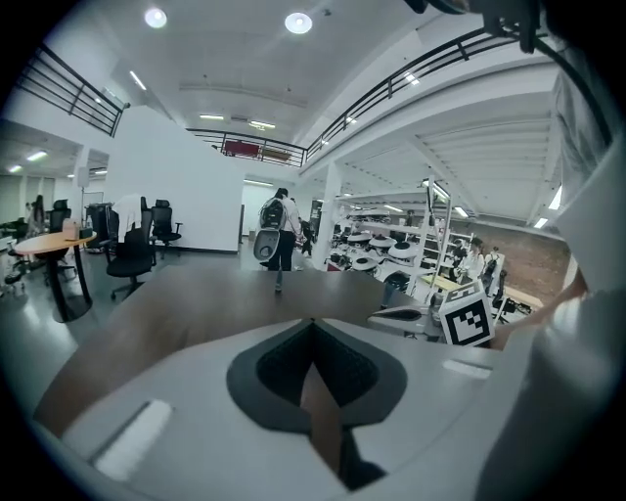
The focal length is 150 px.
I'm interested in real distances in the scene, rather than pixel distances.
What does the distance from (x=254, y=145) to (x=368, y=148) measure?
163.26 inches

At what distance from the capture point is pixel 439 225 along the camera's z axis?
1.442 meters

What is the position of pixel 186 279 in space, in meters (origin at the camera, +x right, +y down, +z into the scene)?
(-0.519, 0.130, 0.499)

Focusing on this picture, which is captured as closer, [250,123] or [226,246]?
[226,246]

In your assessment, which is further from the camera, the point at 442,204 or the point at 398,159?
the point at 398,159

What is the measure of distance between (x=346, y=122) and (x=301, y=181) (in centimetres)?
254.5

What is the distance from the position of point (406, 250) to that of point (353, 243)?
98.5cm

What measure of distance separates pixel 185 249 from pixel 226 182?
1.842 meters

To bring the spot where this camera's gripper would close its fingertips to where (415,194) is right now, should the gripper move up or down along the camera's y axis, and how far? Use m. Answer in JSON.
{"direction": "up", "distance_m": 0.652}

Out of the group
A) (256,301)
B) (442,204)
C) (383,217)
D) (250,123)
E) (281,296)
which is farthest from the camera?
(250,123)

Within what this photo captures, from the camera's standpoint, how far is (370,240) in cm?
221.3

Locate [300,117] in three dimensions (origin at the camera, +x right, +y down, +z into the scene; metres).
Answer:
(-0.505, -6.003, 5.520)

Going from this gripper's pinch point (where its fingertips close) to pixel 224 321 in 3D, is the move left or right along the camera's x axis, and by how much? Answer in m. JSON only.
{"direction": "left", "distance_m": 0.247}

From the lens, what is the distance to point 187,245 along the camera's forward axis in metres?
2.848

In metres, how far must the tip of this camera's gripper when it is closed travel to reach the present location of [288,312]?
0.384

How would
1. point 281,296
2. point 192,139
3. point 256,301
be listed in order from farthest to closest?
point 192,139 → point 281,296 → point 256,301

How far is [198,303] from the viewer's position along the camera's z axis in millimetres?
383

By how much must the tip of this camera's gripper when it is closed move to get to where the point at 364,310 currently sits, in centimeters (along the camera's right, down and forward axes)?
(19.1, 18.5, 41.0)

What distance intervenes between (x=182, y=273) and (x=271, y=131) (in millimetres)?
8953

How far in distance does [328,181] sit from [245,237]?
13.278 ft

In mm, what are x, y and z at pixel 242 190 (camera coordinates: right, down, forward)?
(-1667, -1383, 3229)

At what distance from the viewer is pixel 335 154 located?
2.739 m

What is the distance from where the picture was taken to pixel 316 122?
15.395 feet

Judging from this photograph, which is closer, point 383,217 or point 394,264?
point 394,264

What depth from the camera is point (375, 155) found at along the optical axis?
261.3 centimetres

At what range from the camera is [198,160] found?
2582 mm

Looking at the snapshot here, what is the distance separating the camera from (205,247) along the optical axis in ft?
10.070
